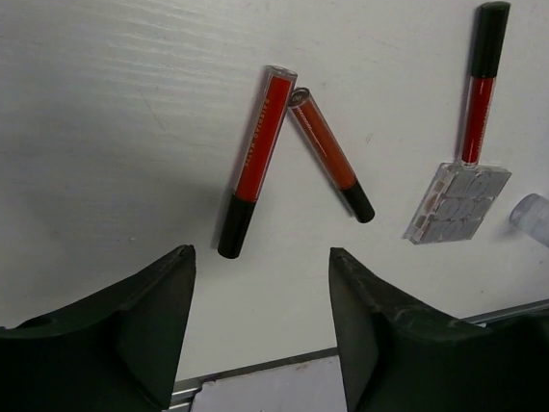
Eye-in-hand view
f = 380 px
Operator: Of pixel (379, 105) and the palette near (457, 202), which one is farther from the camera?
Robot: The palette near (457, 202).
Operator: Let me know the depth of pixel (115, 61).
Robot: 0.144m.
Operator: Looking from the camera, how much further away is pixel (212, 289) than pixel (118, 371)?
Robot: 0.158m.
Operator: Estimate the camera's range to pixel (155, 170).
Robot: 0.176m.
